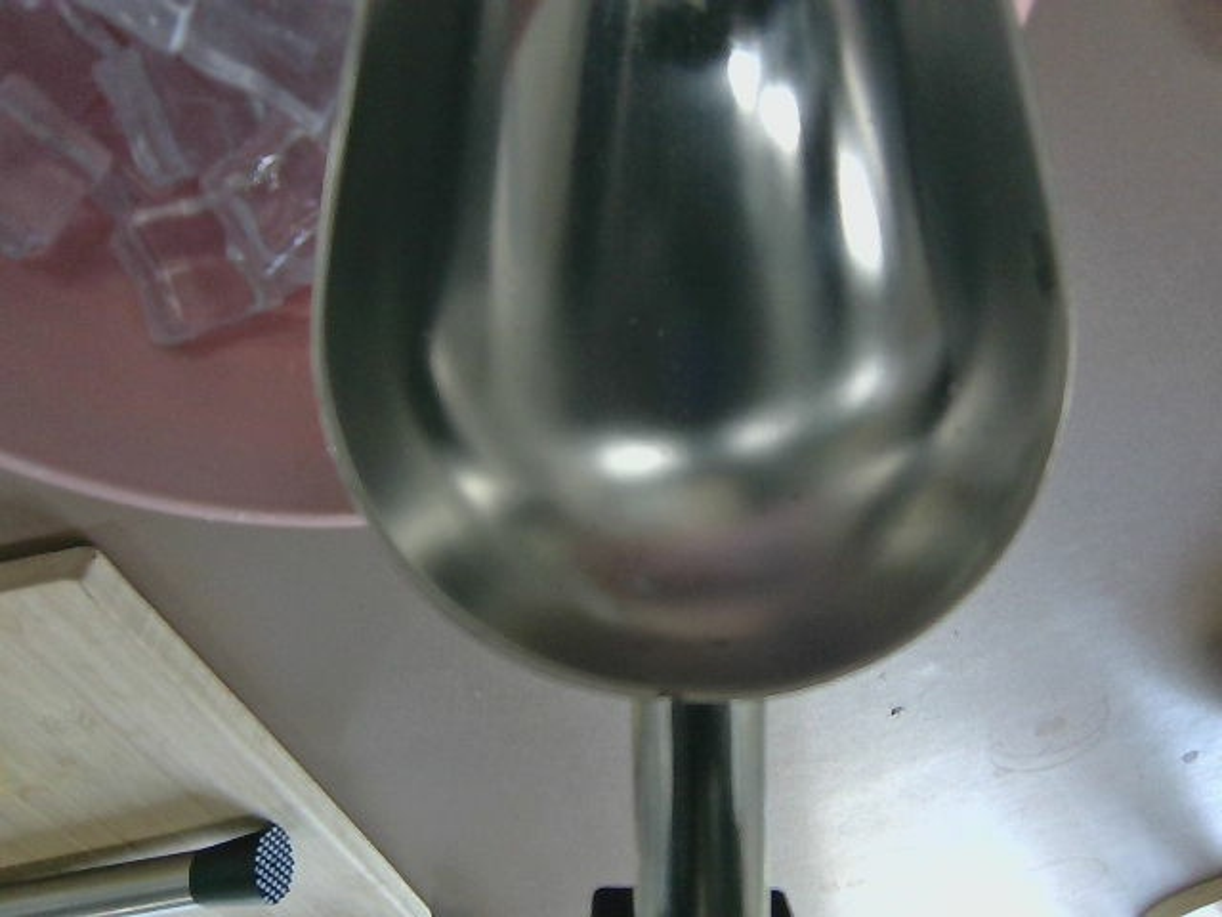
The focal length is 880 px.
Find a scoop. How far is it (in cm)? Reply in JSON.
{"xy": [694, 319], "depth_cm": 12.8}
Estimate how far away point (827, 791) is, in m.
0.46
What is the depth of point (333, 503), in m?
0.17
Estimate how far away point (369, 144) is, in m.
0.12
